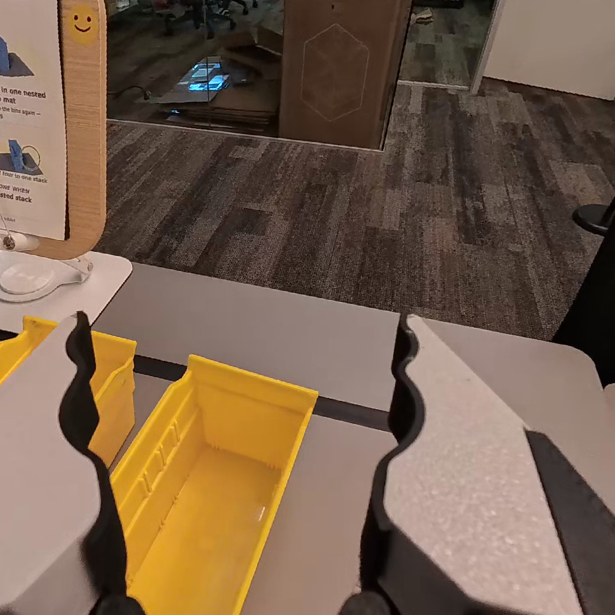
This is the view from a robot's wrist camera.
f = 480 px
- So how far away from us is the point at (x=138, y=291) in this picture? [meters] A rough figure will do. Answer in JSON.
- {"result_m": 0.57}
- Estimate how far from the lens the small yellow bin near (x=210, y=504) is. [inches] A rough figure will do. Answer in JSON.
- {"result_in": 15}
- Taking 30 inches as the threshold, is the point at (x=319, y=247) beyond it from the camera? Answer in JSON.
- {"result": true}
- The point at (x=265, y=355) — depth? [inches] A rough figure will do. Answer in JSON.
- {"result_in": 20}
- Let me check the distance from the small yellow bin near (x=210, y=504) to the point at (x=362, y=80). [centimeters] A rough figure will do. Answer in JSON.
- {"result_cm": 256}
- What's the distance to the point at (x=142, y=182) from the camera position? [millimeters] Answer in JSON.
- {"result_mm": 2306}
